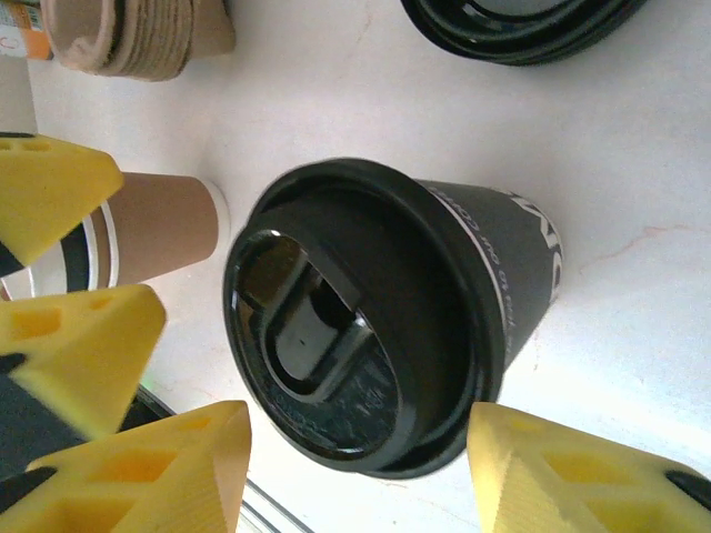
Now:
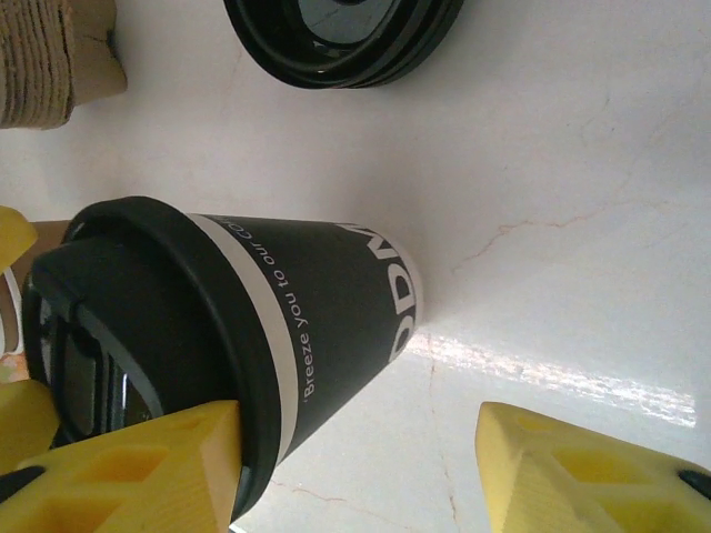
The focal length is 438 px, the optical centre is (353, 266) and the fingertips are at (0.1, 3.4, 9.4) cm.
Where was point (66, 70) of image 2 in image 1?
[188, 22]
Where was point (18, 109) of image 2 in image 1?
[140, 57]
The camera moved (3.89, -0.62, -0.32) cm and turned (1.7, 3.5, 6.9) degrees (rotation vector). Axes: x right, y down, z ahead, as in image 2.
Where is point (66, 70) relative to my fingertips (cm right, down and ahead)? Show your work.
Match in image 1: (188, 22)
Lens distortion: small
Corrected for the turn = (188, 22) rotated by (-1.7, -3.5, -6.9) degrees = (132, 56)
Shift in x = 132 - 66 = 66 px
Pixels from centre = 132 - 353 = -221 px
Depth = (focal length * move right - pixels from centre * move ahead) / shift = (438 * 3.89 - (-221) * (-0.32)) / 66 = (1703.82 - 70.72) / 66 = 1633.1 / 66 = 24.7 cm
Right of the camera ≈ -16.4 cm
Down from the camera ≈ -11.2 cm
From the fingertips = (right, down, depth) - fingertips = (-16.4, -11.2, 24.7) - (0.1, 3.4, 9.4) = (-16.5, -14.6, 15.3) cm
Between the fingers? no
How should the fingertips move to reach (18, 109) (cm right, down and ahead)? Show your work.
Match in image 1: (140, 57)
Lens distortion: small
Corrected for the turn = (140, 57) rotated by (-1.7, -3.5, -6.9) degrees = (85, 95)
Shift in x = 85 - 18 = 67 px
Pixels from centre = 85 - 353 = -268 px
Depth = (focal length * move right - pixels from centre * move ahead) / shift = (438 * 3.89 - (-268) * (-0.32)) / 67 = (1703.82 - 85.76) / 67 = 1618.06 / 67 = 24.2 cm
Right of the camera ≈ -18.8 cm
Down from the camera ≈ -8.8 cm
From the fingertips = (right, down, depth) - fingertips = (-18.8, -8.8, 24.2) - (0.1, 3.4, 9.4) = (-18.9, -12.2, 14.8) cm
Between the fingers? no
